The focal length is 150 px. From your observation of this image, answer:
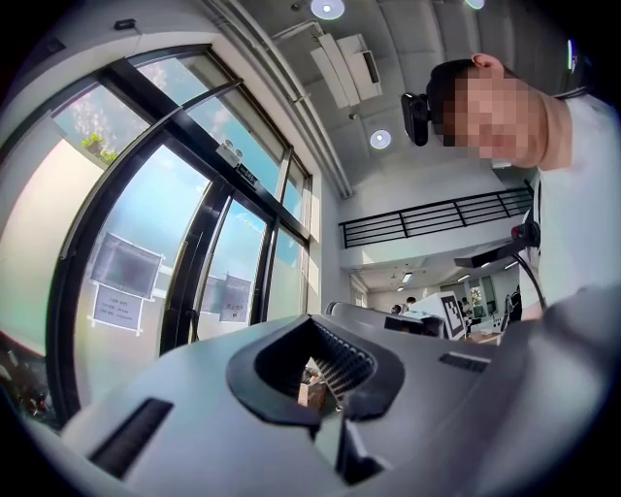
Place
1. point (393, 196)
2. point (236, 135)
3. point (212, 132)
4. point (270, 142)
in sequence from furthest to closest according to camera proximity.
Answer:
1. point (393, 196)
2. point (270, 142)
3. point (236, 135)
4. point (212, 132)

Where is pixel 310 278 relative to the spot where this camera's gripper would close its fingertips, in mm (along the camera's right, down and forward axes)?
(21, 448, 2204)

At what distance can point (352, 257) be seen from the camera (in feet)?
10.657

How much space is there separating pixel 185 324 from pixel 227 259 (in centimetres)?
63.6

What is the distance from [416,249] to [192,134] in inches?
152.84

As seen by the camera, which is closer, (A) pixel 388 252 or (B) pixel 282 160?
(B) pixel 282 160

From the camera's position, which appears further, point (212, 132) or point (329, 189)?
point (329, 189)

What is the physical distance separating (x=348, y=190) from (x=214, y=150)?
349.5 cm

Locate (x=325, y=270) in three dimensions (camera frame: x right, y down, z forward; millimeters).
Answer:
(277, 397, 2443)

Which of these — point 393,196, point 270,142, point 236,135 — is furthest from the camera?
point 393,196

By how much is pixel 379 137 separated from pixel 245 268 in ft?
14.098

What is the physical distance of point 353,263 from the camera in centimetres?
318.4

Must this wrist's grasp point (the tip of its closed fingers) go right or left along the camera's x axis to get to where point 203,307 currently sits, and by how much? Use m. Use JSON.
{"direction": "left", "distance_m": 0.818}

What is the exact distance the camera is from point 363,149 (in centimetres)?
345.2

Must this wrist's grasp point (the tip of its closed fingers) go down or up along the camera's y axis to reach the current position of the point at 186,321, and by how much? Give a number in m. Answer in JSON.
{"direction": "down", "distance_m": 0.469}

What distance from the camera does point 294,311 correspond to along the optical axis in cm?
197.9

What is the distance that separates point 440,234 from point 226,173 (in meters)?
3.926

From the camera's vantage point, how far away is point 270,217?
71.73 inches

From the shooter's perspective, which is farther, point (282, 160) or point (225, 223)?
point (282, 160)

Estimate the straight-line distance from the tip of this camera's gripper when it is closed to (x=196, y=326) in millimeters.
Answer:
1147

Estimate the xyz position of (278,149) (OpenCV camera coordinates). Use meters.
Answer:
(-0.569, -1.834, 2.442)

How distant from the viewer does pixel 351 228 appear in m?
3.658

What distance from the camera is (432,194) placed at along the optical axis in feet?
9.841

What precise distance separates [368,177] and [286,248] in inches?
138.56

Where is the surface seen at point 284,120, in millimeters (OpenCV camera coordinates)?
(-428, -2221, 2089)

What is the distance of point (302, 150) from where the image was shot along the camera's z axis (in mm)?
2670

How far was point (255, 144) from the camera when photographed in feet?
6.232
